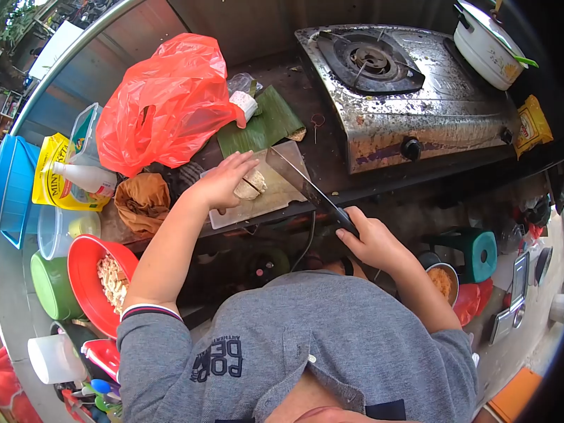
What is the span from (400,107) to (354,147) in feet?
0.44

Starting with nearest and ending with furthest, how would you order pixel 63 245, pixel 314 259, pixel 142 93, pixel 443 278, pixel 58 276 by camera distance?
pixel 142 93
pixel 63 245
pixel 58 276
pixel 443 278
pixel 314 259

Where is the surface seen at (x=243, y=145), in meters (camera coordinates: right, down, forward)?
(-0.089, -0.156, 0.491)

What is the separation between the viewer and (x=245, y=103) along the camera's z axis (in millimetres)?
449

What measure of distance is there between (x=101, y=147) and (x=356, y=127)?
0.42 m

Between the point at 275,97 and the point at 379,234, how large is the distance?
0.39 m

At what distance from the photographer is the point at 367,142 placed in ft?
1.16

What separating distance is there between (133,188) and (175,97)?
30.9 centimetres

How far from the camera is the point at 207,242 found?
131.9cm

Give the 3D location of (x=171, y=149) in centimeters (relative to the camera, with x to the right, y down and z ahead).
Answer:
(-17.2, -10.0, 30.4)

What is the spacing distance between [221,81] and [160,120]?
12.3 centimetres

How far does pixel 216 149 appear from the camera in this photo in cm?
51.2

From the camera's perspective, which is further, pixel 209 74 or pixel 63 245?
pixel 63 245

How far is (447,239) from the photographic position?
4.055ft

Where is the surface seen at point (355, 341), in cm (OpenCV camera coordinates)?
(8.3, 13.5, 19.0)

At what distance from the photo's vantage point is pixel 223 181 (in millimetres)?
366

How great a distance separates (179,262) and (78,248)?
48.5cm

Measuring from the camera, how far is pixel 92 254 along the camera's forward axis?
1.604 feet

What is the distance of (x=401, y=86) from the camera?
337 millimetres

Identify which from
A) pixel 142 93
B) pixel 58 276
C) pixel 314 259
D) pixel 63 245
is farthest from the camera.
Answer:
pixel 314 259

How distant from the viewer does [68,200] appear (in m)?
0.38

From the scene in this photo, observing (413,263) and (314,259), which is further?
(314,259)
